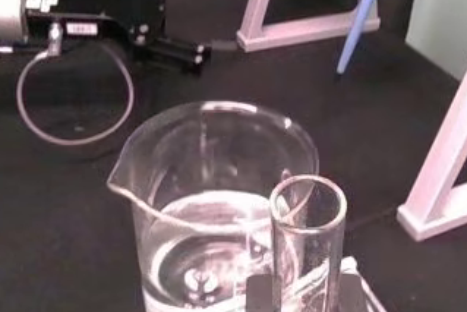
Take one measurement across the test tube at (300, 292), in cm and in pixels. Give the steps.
Physical size ≈ 1.5 cm
Edge pixels: (275, 292), (337, 292)
Size in pixels = 337 - 275 = 62 px
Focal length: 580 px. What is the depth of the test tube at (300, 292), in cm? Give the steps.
Depth = focal length * physical size / size in pixels = 580 * 1.5 / 62 = 14.0 cm
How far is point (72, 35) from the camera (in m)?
0.414
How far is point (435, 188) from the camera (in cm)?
38.0
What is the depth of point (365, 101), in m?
0.539
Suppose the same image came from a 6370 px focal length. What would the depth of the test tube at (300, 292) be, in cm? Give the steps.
Depth = focal length * physical size / size in pixels = 6370 * 1.5 / 62 = 154.1 cm
